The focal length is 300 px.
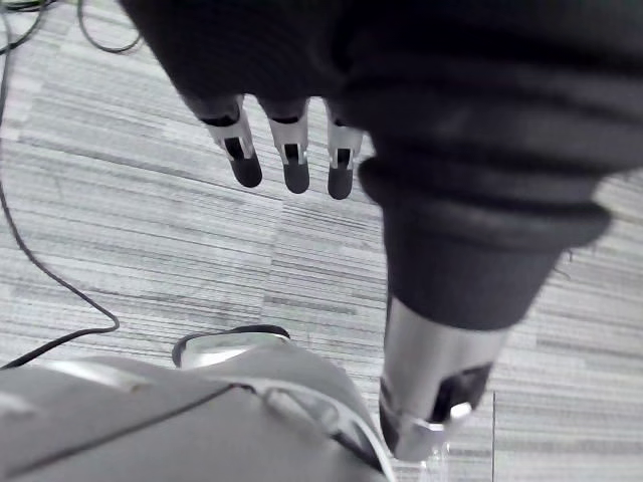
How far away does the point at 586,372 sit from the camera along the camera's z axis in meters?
0.642

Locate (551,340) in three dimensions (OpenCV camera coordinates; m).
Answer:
(0.461, 0.188, 0.640)

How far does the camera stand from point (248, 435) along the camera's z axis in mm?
138

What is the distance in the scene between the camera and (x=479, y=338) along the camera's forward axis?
6.2cm

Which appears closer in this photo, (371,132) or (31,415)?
(371,132)

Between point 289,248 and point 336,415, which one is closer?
point 336,415

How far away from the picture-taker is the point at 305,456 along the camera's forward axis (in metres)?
0.140

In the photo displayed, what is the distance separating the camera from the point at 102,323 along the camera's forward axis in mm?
501

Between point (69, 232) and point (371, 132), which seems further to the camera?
point (69, 232)

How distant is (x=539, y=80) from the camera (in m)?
0.037

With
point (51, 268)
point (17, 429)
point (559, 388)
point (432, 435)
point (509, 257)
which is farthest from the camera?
point (559, 388)

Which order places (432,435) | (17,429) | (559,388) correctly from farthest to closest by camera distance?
(559,388) → (17,429) → (432,435)

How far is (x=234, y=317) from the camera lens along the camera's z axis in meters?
0.518

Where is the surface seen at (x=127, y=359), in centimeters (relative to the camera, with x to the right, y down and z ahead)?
(-10.8, 5.8, 16.3)

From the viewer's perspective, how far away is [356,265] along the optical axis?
58.2 centimetres

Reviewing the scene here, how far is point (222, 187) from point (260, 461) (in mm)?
509

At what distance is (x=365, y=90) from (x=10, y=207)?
0.685 metres

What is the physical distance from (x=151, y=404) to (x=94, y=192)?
51.9 cm

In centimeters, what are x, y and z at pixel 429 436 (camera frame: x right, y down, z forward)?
(2.7, 5.0, 8.3)

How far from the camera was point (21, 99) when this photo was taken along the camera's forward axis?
1.719ft

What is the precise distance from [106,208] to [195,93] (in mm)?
557

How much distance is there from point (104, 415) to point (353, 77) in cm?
15.8

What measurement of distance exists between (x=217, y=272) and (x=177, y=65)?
1.624 feet
